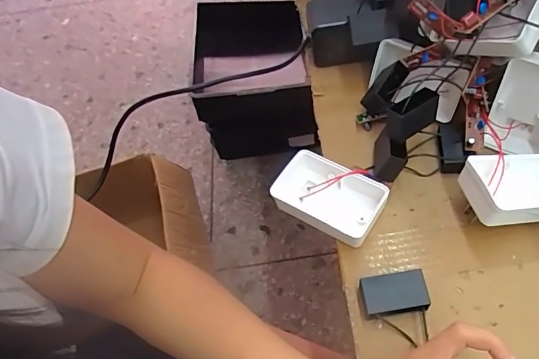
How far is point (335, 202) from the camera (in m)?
0.350
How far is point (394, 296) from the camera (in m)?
0.313
